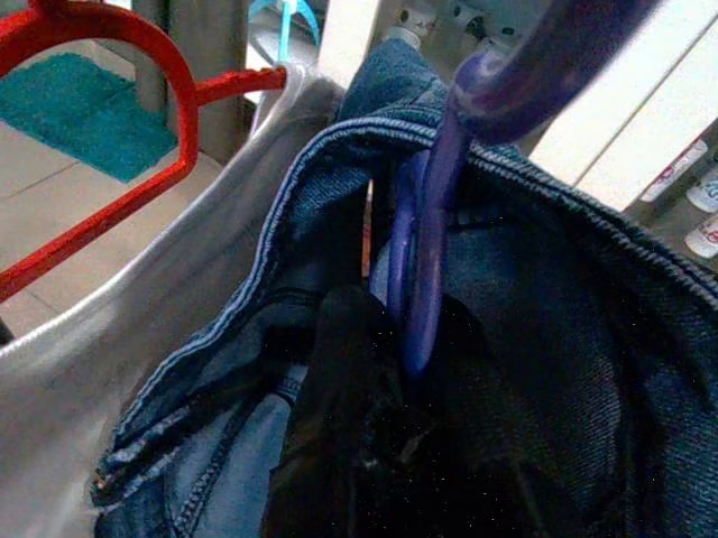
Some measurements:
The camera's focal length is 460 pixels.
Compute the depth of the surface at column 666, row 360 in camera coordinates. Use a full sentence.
Measured from the camera, the surface at column 666, row 360 is 0.076m away.

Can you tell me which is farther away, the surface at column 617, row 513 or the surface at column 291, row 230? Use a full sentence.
Of the surface at column 617, row 513 and the surface at column 291, row 230, the one farther from the camera is the surface at column 291, row 230.

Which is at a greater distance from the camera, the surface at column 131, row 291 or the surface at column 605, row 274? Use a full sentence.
Between the surface at column 131, row 291 and the surface at column 605, row 274, the object deeper in the scene is the surface at column 131, row 291.

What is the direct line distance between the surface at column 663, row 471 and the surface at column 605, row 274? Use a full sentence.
The actual distance between the surface at column 663, row 471 and the surface at column 605, row 274 is close to 0.036m.

